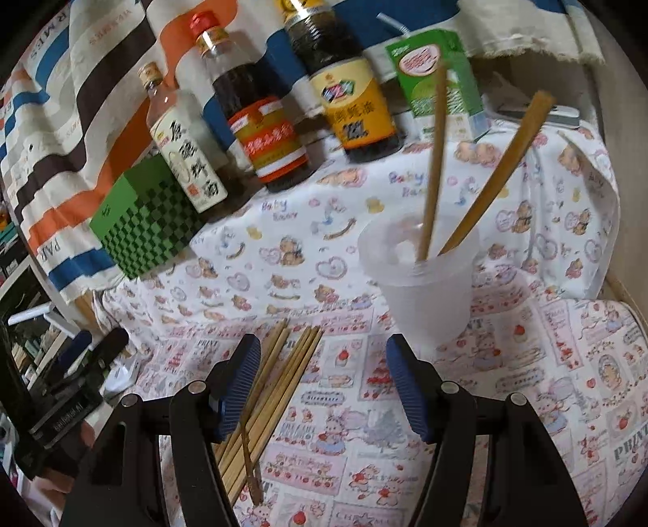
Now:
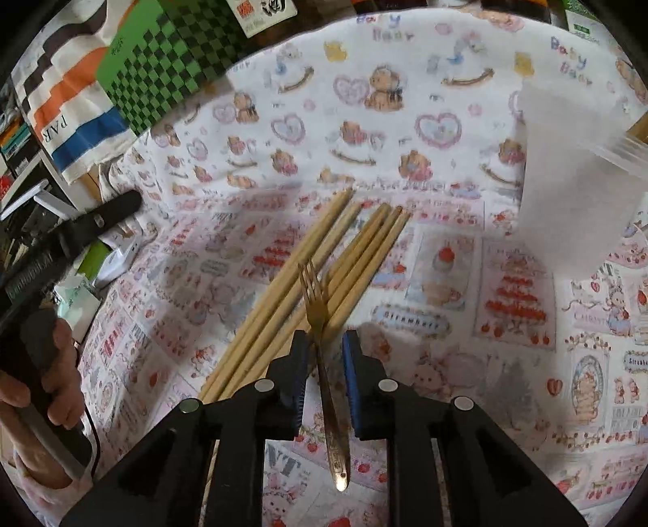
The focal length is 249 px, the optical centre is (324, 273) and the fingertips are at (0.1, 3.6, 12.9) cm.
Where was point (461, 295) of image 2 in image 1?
[351, 378]
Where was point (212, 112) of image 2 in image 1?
[185, 270]
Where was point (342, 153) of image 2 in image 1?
[276, 294]
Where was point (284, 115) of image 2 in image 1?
[234, 273]
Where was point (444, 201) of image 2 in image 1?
[346, 315]
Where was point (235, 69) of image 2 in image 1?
[195, 242]
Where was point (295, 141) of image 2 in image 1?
[245, 289]
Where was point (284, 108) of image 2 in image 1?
[232, 269]
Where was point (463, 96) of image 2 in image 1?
[340, 243]
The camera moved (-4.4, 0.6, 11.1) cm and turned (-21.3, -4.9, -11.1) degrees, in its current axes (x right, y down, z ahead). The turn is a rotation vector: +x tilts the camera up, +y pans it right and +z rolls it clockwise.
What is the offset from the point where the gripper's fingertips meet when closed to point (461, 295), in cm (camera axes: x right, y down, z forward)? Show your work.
Match in image 1: (351, 378)
Lens distortion: too large to triangulate
Estimated depth ≈ 12.7 cm
Right of the camera ≈ 7.9 cm
Down from the camera ≈ 1.2 cm
From the fingertips = (right, down, depth) - fingertips = (7.9, 1.2, 12.7) - (0.1, 3.6, 12.9) = (7.8, -2.4, -0.2) cm
Between the fingers? no
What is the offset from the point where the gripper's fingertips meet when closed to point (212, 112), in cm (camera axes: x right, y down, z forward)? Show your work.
Match in image 1: (185, 270)
Lens distortion: too large to triangulate
Estimated depth ≈ 20.1 cm
Right of the camera ≈ -11.6 cm
Down from the camera ≈ -16.8 cm
From the fingertips = (right, down, depth) - fingertips = (-11.6, -16.8, 20.1) - (0.1, 3.6, 12.9) = (-11.7, -20.4, 7.2) cm
Between the fingers? no
